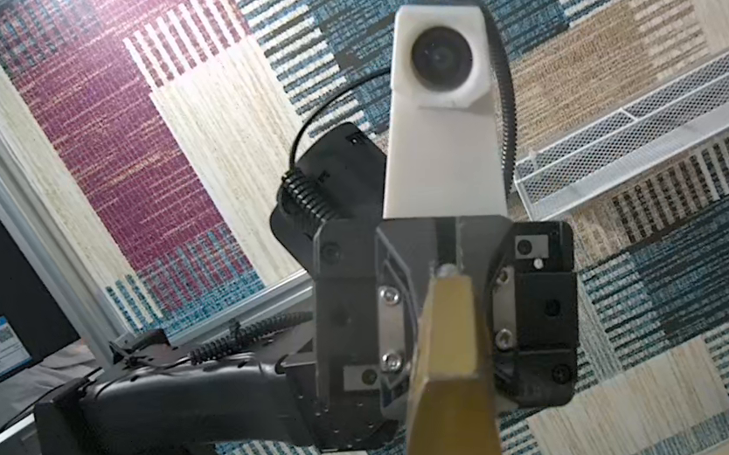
Depth of the spot at pixel (56, 175) minus depth of the spot at pixel (534, 93)? Reply in plain English.
5.8 inches.
Depth of the spot at pixel (239, 6) minus depth of the spot at pixel (497, 141)? Reply in plain English.
19.3 inches.
Depth of the spot at pixel (63, 259) minus depth of the spot at pixel (382, 398)? Reply in plain English.
23.8 inches.
How far off is the spot at pixel (465, 152) from whoever took this picture? Reply in plain English.
The camera is 8.9 inches from the spot at pixel (465, 152).
